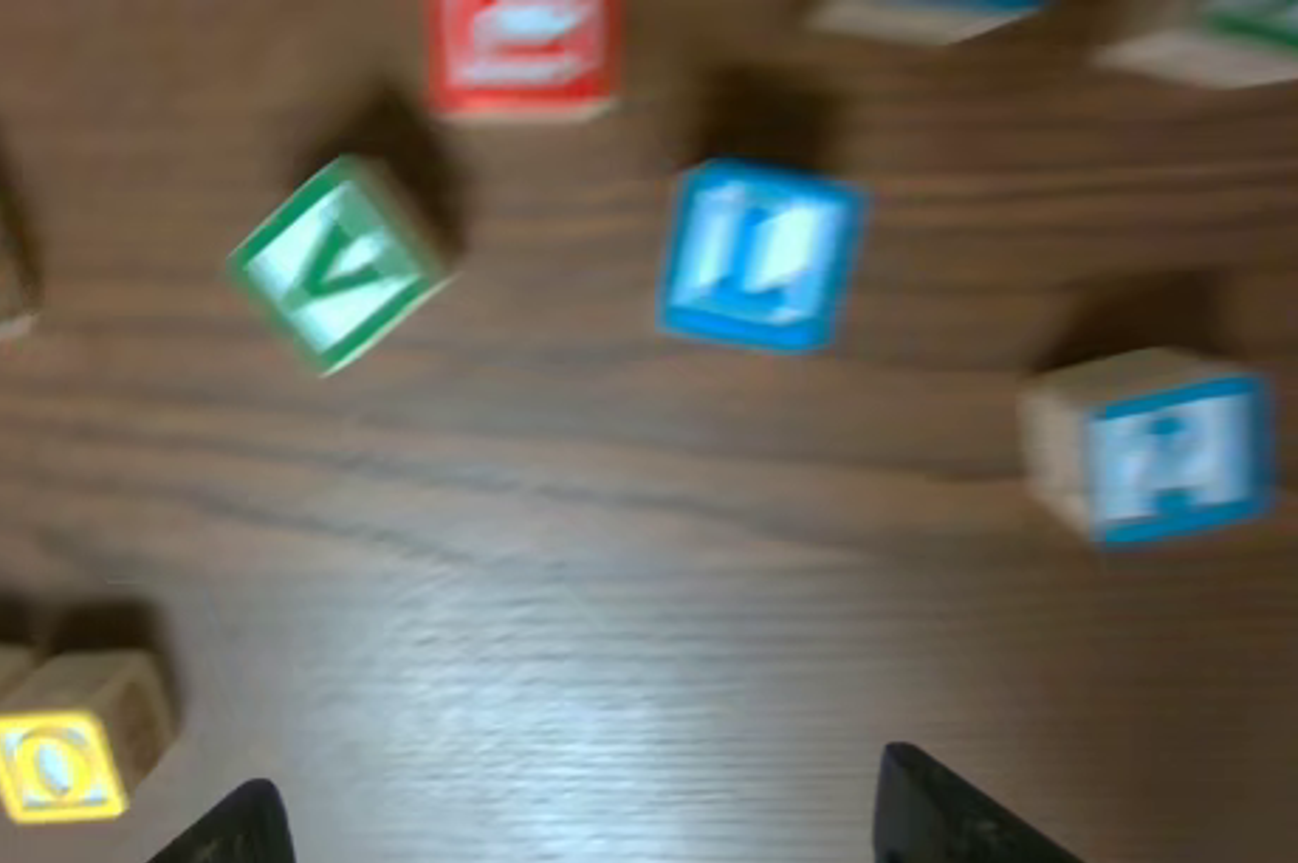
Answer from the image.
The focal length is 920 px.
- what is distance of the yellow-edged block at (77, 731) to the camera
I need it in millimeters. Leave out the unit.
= 215
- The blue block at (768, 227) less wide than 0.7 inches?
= No.
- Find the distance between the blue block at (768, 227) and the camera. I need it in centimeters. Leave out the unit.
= 16.7
